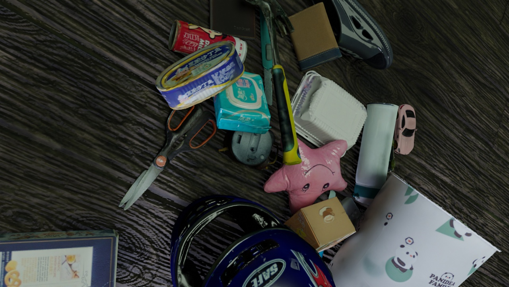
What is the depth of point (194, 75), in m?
0.594
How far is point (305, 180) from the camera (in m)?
0.699
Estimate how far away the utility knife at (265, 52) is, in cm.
72.9
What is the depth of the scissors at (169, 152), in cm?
64.2
